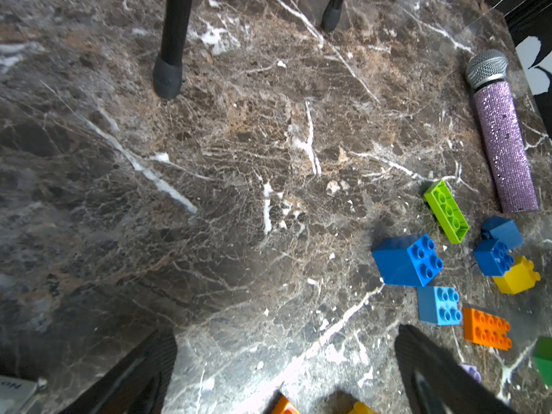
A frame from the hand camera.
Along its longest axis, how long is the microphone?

232 mm

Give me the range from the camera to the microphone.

356 mm

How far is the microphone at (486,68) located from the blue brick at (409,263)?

355 mm

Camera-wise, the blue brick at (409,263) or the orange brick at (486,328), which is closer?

the blue brick

